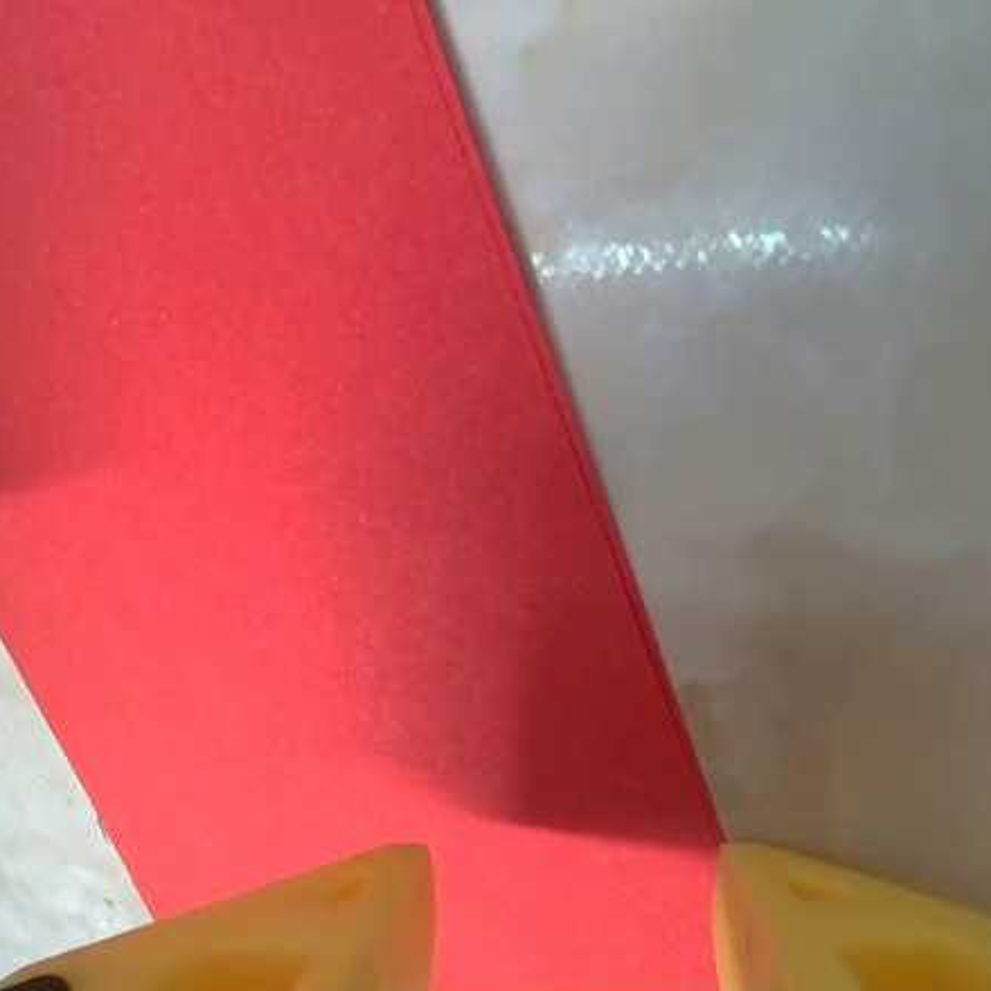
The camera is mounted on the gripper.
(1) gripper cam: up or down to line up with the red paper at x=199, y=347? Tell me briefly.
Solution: Up from the camera's view.
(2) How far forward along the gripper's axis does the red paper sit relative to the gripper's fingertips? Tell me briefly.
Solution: About 2.6 cm along the axis.
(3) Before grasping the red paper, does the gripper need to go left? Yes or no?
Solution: Yes
